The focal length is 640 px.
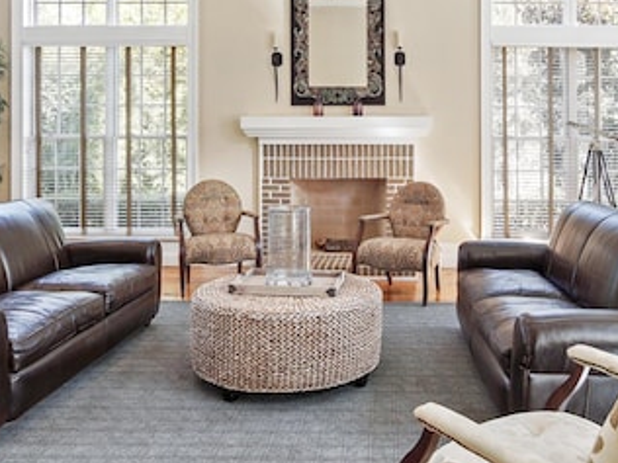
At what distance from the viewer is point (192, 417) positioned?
2844 millimetres

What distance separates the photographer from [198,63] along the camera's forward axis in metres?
6.11

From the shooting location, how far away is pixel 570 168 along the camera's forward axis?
613cm

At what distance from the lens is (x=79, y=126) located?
6328 mm

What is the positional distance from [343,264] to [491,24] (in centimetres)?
270

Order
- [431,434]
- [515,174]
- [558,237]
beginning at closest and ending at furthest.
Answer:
[431,434], [558,237], [515,174]

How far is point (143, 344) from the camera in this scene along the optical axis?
3903 millimetres

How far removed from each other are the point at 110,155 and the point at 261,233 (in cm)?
179

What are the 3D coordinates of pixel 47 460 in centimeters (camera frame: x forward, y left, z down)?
(246, 97, 85)

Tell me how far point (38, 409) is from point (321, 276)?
1525 millimetres

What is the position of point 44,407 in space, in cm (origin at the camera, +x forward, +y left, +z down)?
(298, 120, 79)

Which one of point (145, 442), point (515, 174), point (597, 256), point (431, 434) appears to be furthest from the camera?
point (515, 174)

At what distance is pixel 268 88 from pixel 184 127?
92 centimetres

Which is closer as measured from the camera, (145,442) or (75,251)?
(145,442)

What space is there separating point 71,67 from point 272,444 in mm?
4981

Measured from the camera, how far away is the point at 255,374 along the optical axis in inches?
114

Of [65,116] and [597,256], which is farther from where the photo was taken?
[65,116]

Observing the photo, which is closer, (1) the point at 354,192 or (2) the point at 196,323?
(2) the point at 196,323

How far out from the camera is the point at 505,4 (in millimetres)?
6007

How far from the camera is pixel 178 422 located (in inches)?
110

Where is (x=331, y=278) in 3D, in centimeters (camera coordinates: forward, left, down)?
(349, -12, 25)

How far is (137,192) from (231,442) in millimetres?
4243

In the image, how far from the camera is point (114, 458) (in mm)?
2470
